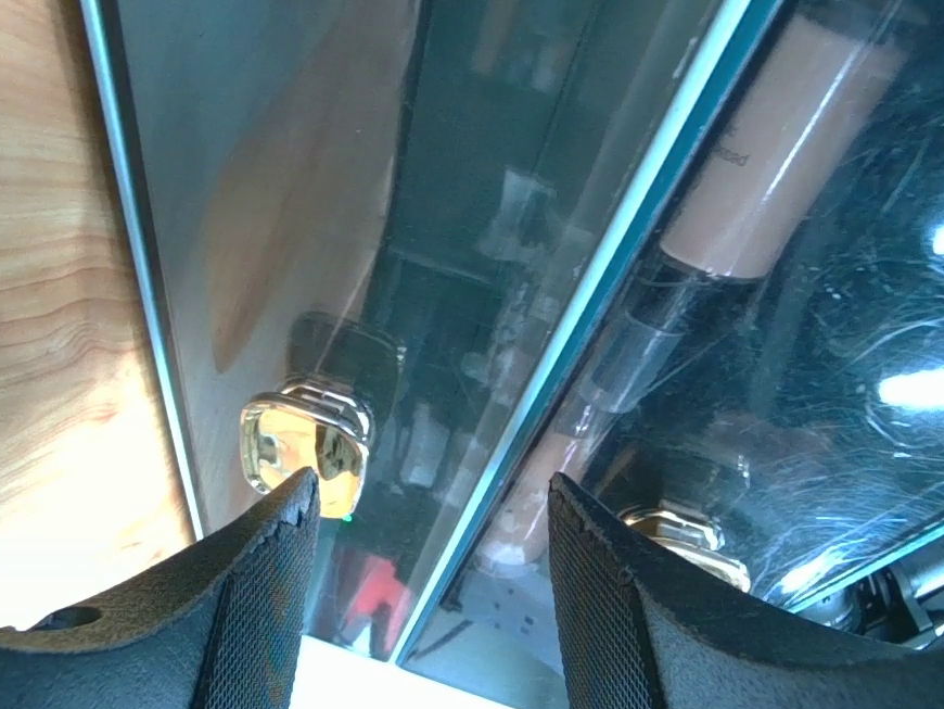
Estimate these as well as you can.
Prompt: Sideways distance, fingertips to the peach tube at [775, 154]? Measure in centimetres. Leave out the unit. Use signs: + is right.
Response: 4.6

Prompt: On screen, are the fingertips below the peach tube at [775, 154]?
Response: yes

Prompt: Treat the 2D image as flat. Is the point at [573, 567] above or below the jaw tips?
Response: below

